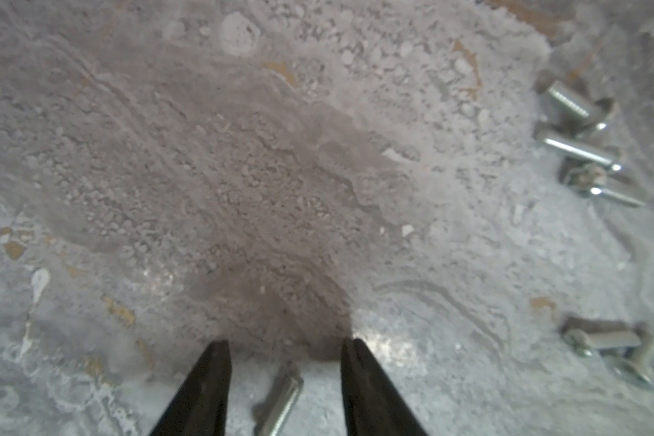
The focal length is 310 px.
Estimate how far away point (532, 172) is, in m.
0.091
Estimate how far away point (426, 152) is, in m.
0.088
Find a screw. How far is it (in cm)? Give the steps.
Position in the image: (584, 342)
Edges: (565, 342), (639, 345)
Size in the image = sqrt((639 - 565)**2 + (345 - 342)**2) = 74 px
Real size ~ 2.3 cm
Distance from the camera = focal length * real size / size in the image = 310 * 2.3 / 74 = 9.6 cm
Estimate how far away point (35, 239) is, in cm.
8.7
